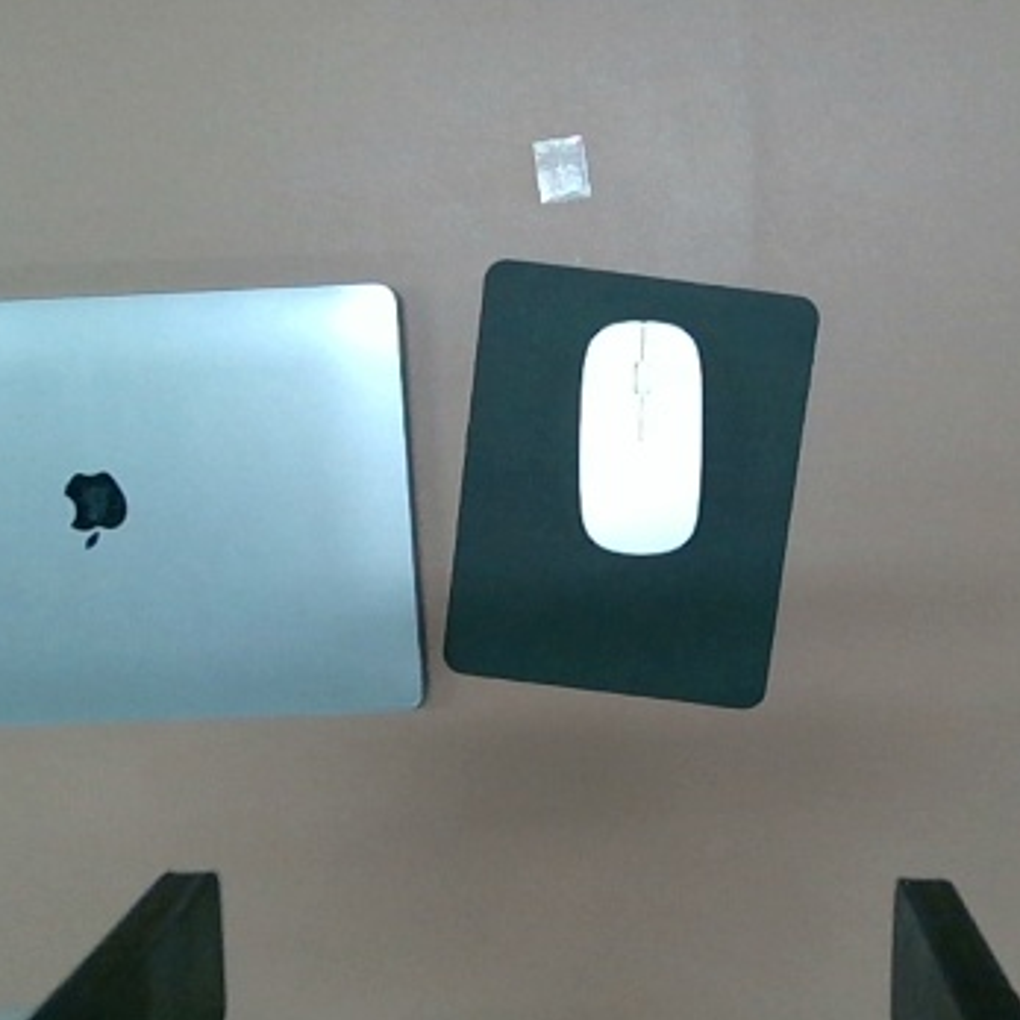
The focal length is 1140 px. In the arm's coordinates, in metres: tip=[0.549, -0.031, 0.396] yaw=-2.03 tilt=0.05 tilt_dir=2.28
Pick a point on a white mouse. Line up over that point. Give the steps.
White mouse: at (639, 410)
Going straight down, the gripper lands at: (628, 490)
Offset right in the picture ≈ 0.006 m
Offset up in the picture ≈ 0.040 m
Picture right, in the arm's axes = (cos(yaw), sin(yaw)) = (cos(-2.03), sin(-2.03)) = (-0.443, -0.896)
Picture up, in the arm's axes = (-sin(yaw), cos(yaw)) = (0.896, -0.443)
Move = offset right × picture right + offset up × picture up = 0.006 × (-0.443, -0.896) + 0.040 × (0.896, -0.443) = (0.033, -0.023) m
Goal = tip + move = (0.549, -0.031) + (0.033, -0.023) = (0.582, -0.054) m
Distance to move = √(0.033² + (-0.023)²) = 0.040 m
Lined up before moving (within 0.02 m)? 0.040 ≥ 0.02, so no
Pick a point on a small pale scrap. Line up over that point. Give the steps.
Small pale scrap: at (559, 160)
Going straight down, the gripper lands at: (628, 490)
Offset right in the picture ≈ -0.030 m
Offset up in the picture ≈ 0.160 m
Picture right, in the arm's axes = (cos(yaw), sin(yaw)) = (cos(-2.03), sin(-2.03)) = (-0.443, -0.896)
Picture up, in the arm's axes = (-sin(yaw), cos(yaw)) = (0.896, -0.443)
Move = offset right × picture right + offset up × picture up = -0.030 × (-0.443, -0.896) + 0.160 × (0.896, -0.443) = (0.157, -0.044) m
Goal = tip + move = (0.549, -0.031) + (0.157, -0.044) = (0.706, -0.075) m
Distance to move = √(0.157² + (-0.044)²) = 0.163 m
Lined up before moving (within 0.02 m)? 0.163 ≥ 0.02, so no
